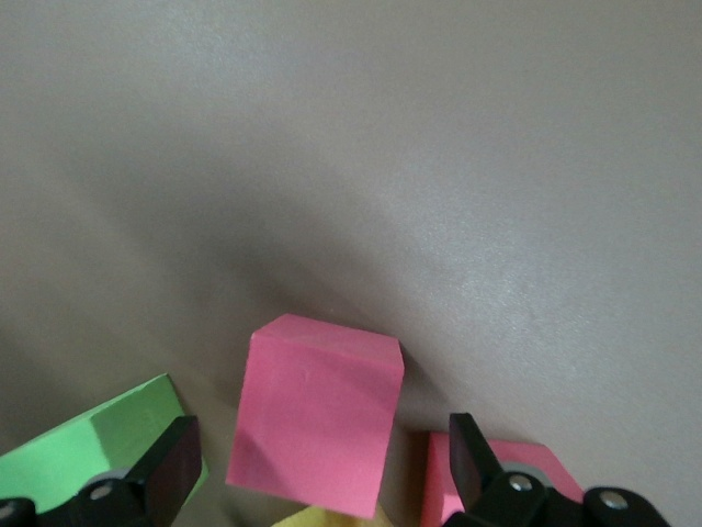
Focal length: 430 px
Prompt: Quick one: depth of the green block at 108,438 in cm? Round it. Write numbers in words.
Response: Seventeen centimetres

Prompt: In which lateral direction, left or right, does the green block at 108,438 sit relative to the gripper?
Response: Left

Prompt: Homework: given the wrist camera view, must the robot's hand move up or down to point directly at the green block at 108,438?
Response: Down

Prompt: What's the range from the camera to the pink block at 323,381 in cm? Round it. Write numbers in words.
Response: Fifteen centimetres

Prompt: Before approaching the pink block at 323,381, how far must I move horizontally and vertically to be lined up in cm? Round it. Write numbers in words.
Response: Zero centimetres to the left / two centimetres up

